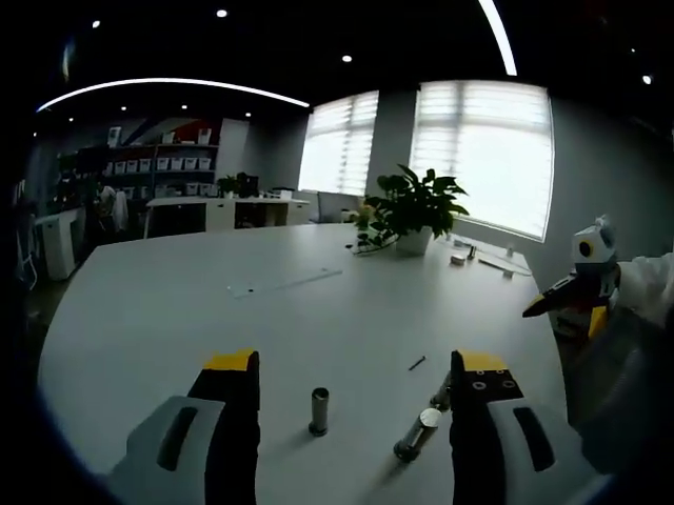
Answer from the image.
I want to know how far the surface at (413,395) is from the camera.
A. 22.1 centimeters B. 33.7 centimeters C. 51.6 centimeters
A
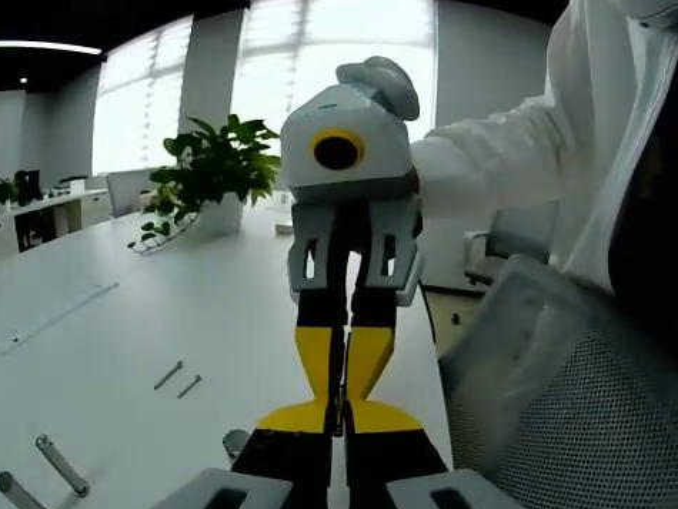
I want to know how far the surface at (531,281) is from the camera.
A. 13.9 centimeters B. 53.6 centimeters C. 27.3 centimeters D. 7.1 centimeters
C
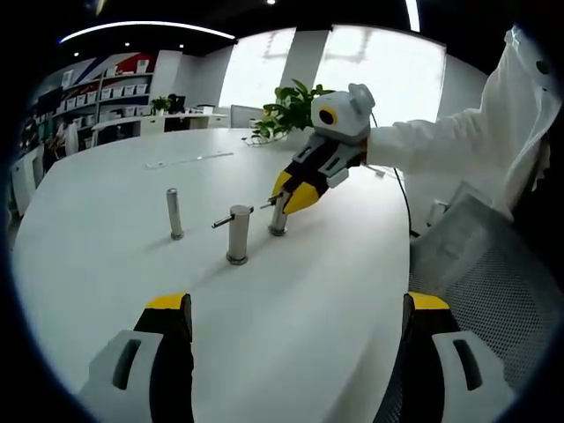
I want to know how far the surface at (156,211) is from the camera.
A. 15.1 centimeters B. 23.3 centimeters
B
